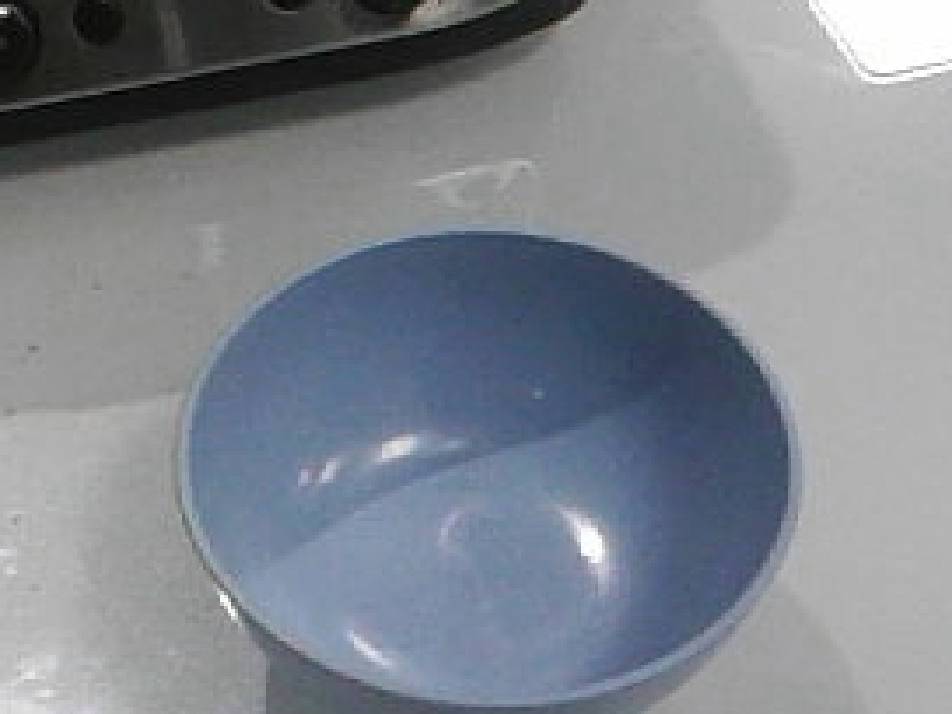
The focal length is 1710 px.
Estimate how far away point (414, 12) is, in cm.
50.2
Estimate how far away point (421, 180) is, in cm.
50.9
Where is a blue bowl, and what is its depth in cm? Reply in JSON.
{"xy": [491, 474], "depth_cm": 42.9}
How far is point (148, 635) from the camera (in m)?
0.41
